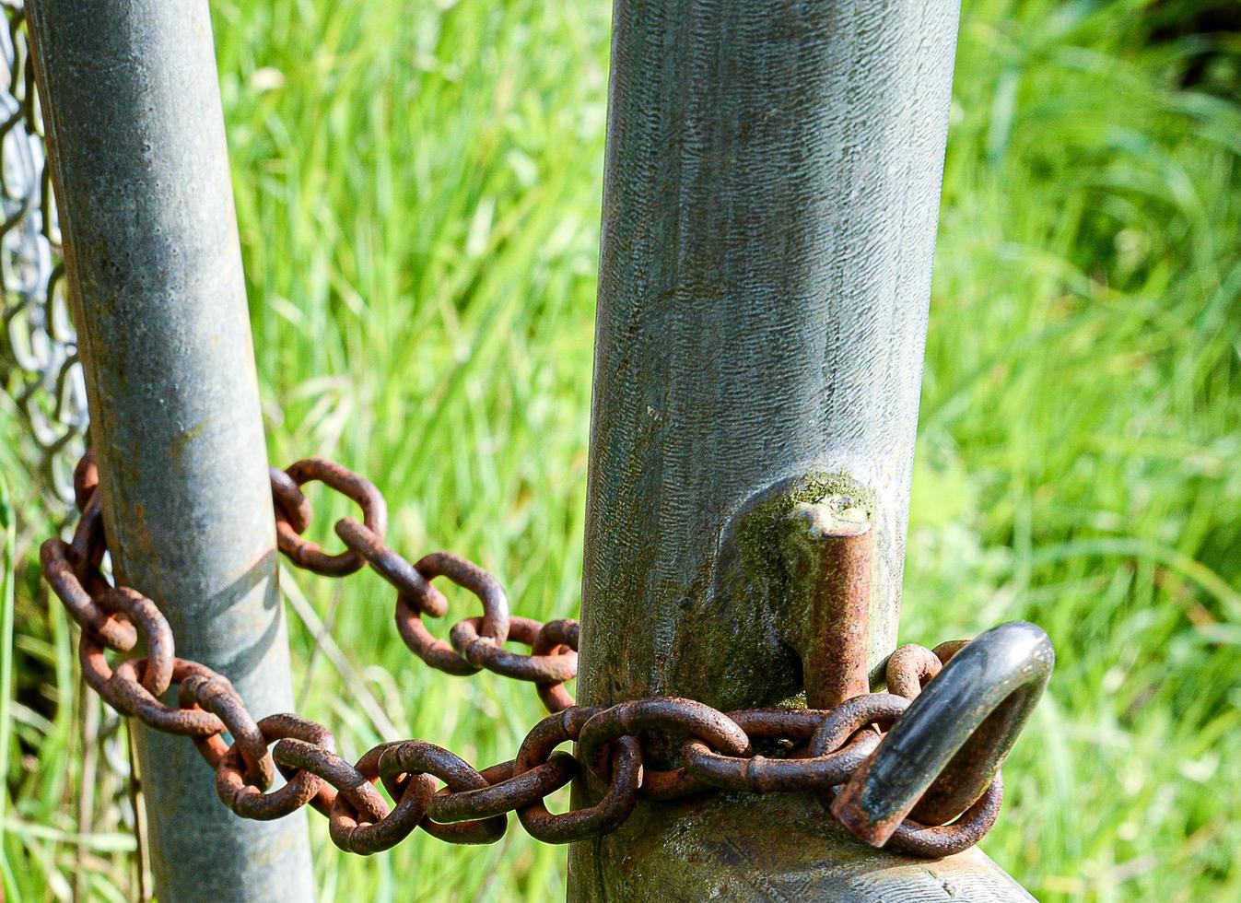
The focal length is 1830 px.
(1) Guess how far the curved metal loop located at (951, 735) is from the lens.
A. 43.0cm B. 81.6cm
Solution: A
